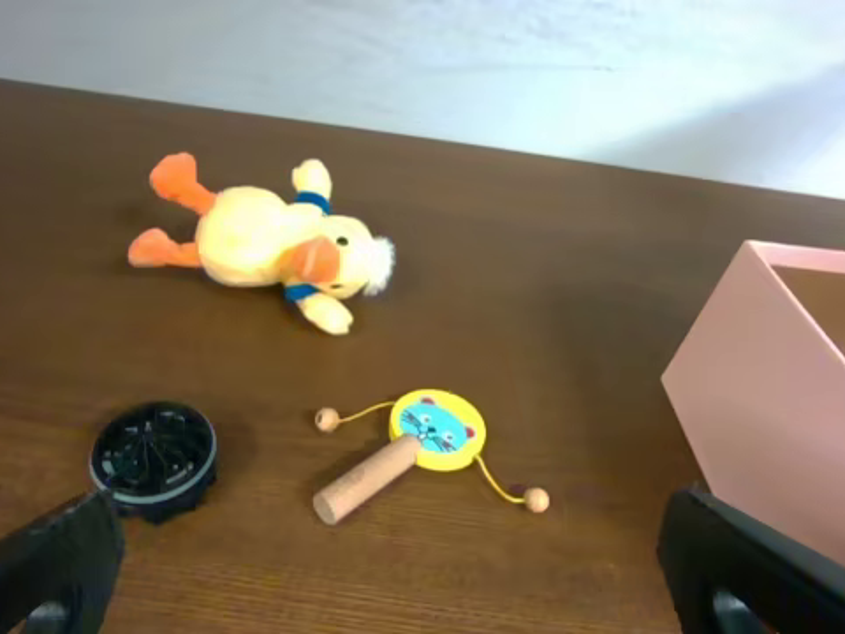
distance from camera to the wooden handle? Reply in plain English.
It's about 25 centimeters away.
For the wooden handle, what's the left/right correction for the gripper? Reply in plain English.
About 2 centimeters to the left, I think.
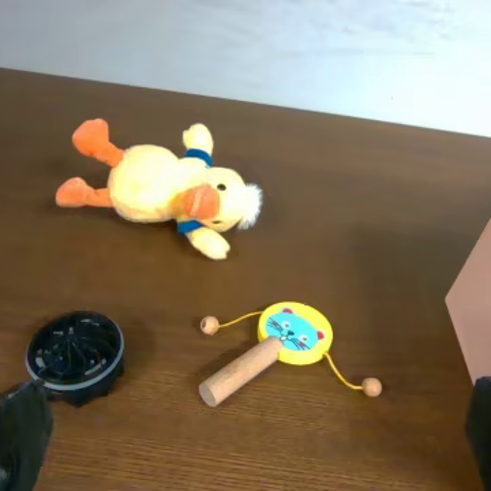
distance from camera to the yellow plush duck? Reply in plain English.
It's about 34 centimeters away.
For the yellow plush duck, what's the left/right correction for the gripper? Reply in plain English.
About 7 centimeters to the left, I think.
